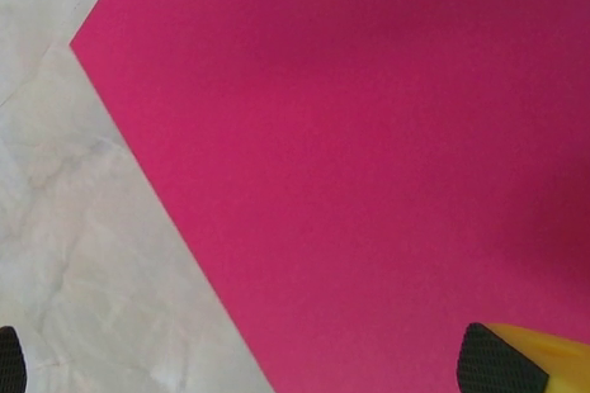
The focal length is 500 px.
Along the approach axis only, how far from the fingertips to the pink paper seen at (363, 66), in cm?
5.1 centimeters
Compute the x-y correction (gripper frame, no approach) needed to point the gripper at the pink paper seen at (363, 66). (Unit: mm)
right by 30 millimeters, up by 40 millimeters
